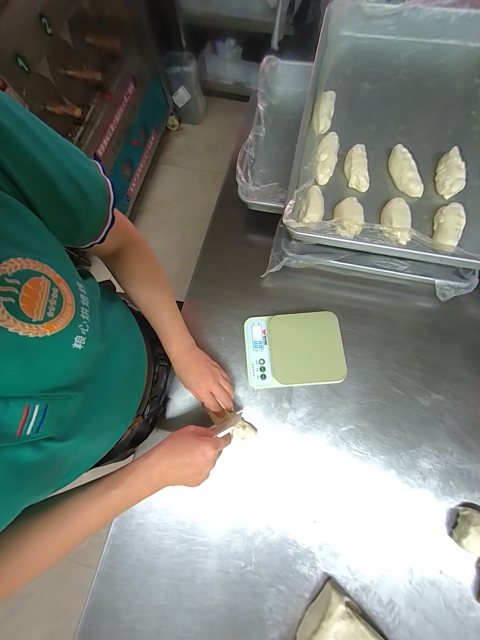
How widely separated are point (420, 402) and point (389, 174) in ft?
1.497

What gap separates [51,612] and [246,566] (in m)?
1.472

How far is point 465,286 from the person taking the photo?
0.447 metres

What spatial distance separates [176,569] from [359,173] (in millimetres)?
803

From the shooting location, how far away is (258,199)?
0.475 meters

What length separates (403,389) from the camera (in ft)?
1.524

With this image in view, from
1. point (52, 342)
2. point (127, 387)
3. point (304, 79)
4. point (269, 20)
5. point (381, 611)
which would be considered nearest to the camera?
point (52, 342)

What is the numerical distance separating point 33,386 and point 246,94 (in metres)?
2.308

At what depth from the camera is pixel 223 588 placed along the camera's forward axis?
15.60 inches

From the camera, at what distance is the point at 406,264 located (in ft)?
1.581

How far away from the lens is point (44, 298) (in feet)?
0.549

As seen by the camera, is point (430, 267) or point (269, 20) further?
point (269, 20)

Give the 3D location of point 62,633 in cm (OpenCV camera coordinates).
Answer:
(-81.4, 143.6, 103.8)

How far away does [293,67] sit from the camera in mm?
559

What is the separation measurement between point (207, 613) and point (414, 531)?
39.2cm

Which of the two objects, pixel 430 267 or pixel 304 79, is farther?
pixel 304 79

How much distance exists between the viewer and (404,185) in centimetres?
43.5

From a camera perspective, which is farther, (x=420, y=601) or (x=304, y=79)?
(x=304, y=79)

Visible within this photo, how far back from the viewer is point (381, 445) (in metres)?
0.442

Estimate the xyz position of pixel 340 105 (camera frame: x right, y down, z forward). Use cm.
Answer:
(22.4, -47.9, 50.6)

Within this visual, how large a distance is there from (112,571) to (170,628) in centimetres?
13.4

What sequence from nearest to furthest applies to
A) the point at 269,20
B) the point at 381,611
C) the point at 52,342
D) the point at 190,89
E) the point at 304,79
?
the point at 52,342
the point at 381,611
the point at 304,79
the point at 269,20
the point at 190,89

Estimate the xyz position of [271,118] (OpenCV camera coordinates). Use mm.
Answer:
(79, -501, 565)
